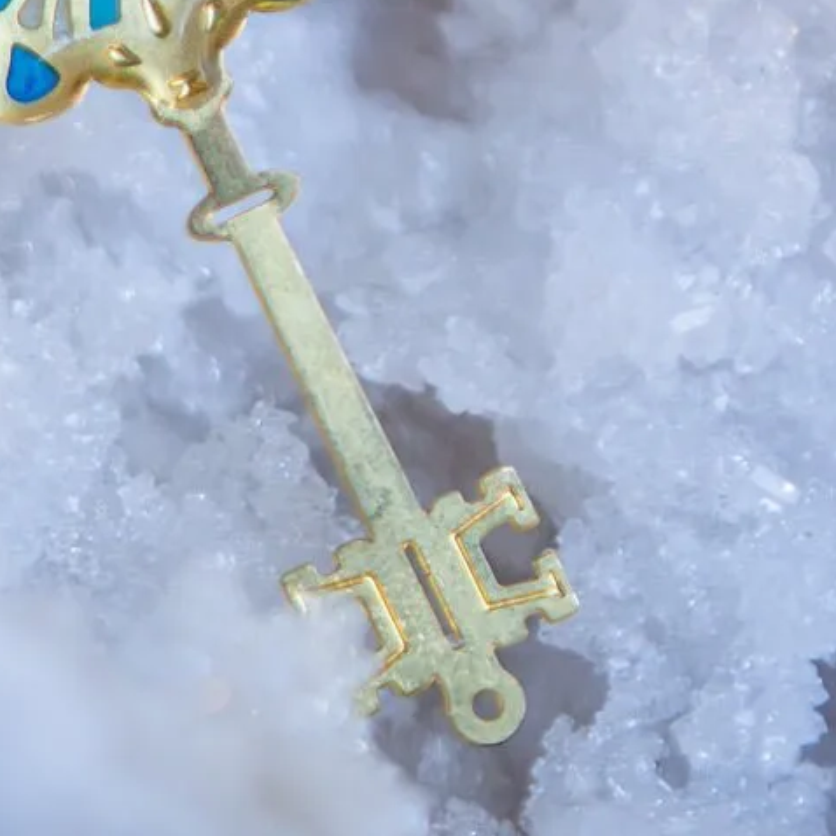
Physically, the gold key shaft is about 33 mm in length.
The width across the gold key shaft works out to 12 mm.
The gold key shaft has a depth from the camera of 158 mm.
